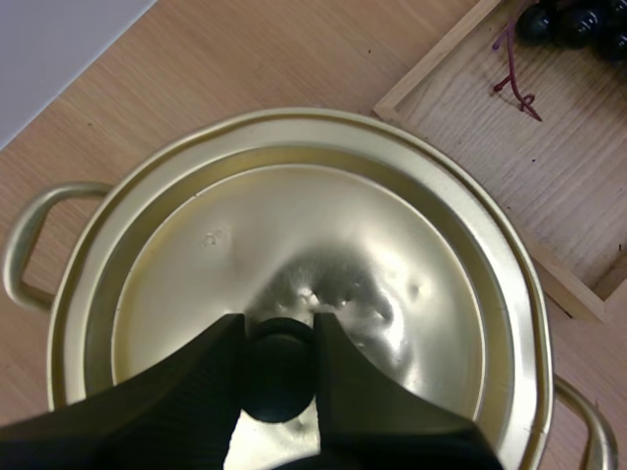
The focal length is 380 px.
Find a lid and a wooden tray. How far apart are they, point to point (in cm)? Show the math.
Lid: pixel (279, 212), depth ~ 13.8 cm
Wooden tray: pixel (555, 171), depth ~ 21.0 cm
Offset in the image plane ~ 14.8 cm
Depth offset = 21.0 - 13.8 = 7.2 cm
Total distance = sqrt(offset in the image plane**2 + depth offset**2) = sqrt(14.8**2 + 7.2**2) = 16.5 cm
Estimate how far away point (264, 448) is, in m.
0.135
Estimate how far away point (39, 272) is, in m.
0.218
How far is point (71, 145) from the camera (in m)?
0.224
